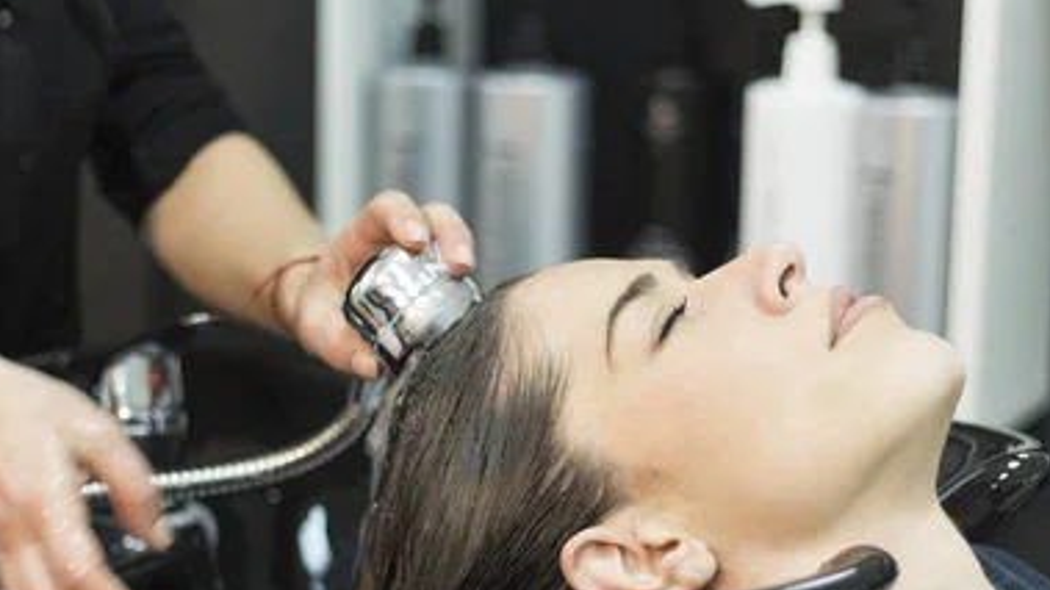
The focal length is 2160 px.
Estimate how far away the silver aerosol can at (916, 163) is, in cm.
174.7
